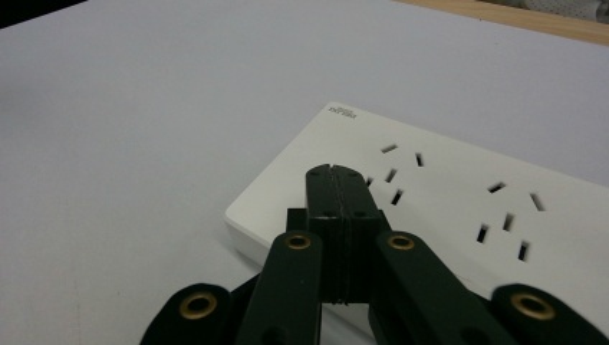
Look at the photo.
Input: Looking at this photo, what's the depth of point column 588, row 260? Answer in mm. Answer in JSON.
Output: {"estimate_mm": 97}
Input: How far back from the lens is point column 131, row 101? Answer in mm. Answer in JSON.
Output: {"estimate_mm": 225}
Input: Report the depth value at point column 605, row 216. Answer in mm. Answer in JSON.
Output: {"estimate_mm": 107}
